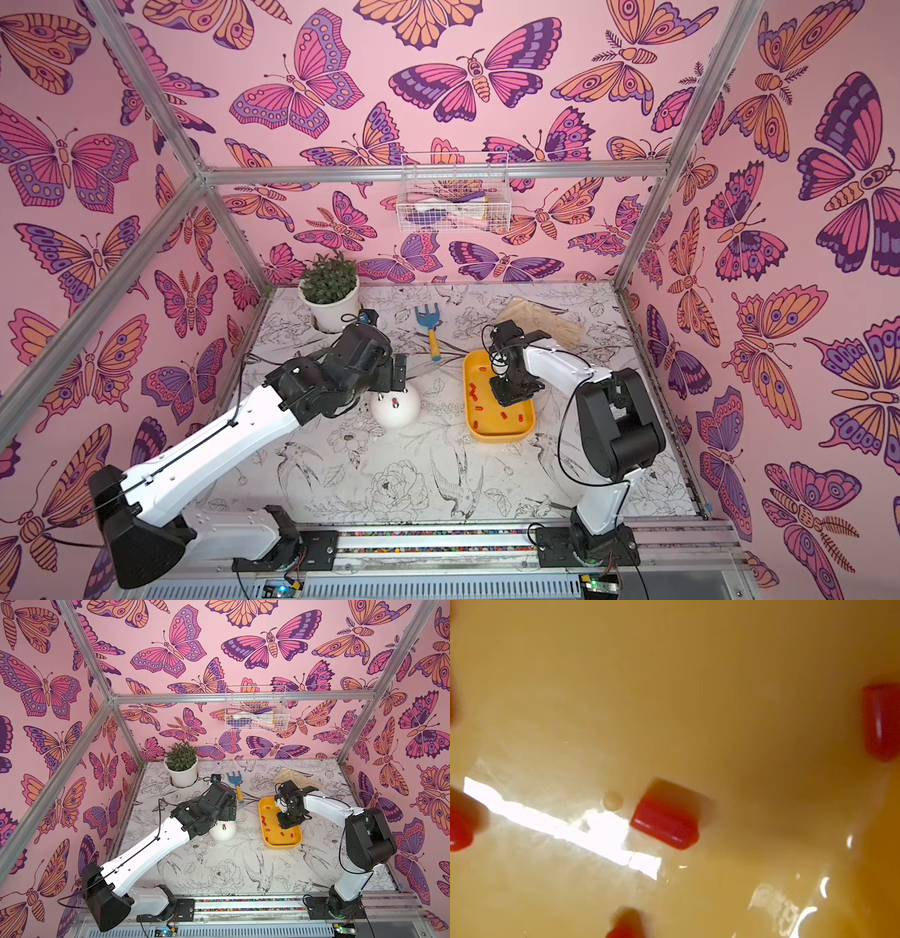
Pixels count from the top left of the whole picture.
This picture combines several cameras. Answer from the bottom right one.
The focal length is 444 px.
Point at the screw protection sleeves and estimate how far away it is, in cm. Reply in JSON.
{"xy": [665, 824], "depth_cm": 12.2}
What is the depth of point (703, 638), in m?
0.11
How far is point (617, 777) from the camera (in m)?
0.12
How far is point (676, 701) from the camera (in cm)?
11.5
